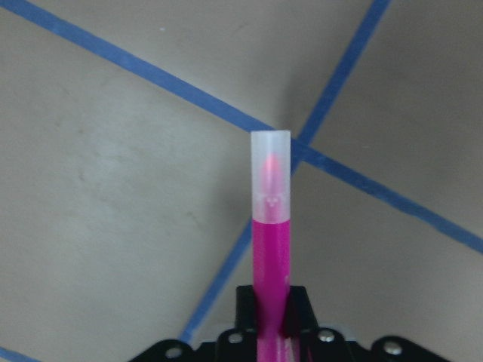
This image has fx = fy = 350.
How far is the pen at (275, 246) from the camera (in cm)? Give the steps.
Real size ≈ 1.5 cm
Edges: (253, 246), (289, 246)
Size in the image = 289 - 253 = 36 px
Depth = focal length * real size / size in the image = 350 * 1.5 / 36 = 14.6 cm
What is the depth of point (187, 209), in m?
0.24
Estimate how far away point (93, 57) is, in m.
0.22
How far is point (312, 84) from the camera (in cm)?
22.5
